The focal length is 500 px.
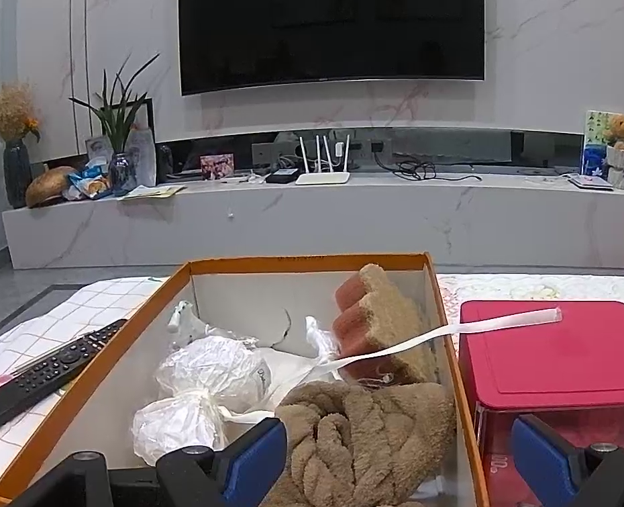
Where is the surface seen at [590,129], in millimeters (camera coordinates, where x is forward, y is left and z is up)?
(1679, -1039, 506)

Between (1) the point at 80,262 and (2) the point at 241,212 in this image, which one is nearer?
(2) the point at 241,212

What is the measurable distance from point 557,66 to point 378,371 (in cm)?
179.7

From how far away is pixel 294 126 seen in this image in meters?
1.943

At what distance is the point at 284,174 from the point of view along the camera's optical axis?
185.6cm

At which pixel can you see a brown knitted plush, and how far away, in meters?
[359,449], 0.235 meters

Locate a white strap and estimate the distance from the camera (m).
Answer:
(463, 328), 0.268 m

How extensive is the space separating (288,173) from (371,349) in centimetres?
163.7

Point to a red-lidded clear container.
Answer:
(570,354)

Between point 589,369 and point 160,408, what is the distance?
246 mm

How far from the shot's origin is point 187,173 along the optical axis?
211.2 centimetres

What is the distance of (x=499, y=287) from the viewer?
0.592 metres

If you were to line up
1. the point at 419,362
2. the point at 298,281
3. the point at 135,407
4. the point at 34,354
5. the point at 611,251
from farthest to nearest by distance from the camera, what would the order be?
the point at 611,251 > the point at 34,354 > the point at 298,281 > the point at 135,407 > the point at 419,362

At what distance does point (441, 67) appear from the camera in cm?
166.8

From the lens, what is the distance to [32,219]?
203.3 cm

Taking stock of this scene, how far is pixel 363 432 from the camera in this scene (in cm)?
24.3

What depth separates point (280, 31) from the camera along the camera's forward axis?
1738 mm

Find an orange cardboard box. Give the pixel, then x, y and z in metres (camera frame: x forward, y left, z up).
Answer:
(87, 395), at (0.266, 0.134, -0.078)

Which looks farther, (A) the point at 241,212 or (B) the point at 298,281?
(A) the point at 241,212

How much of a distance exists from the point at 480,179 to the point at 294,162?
71.7 cm

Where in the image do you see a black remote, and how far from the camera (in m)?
[51, 371], 0.455 m

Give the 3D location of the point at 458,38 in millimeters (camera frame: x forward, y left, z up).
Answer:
(1616, -486, 773)
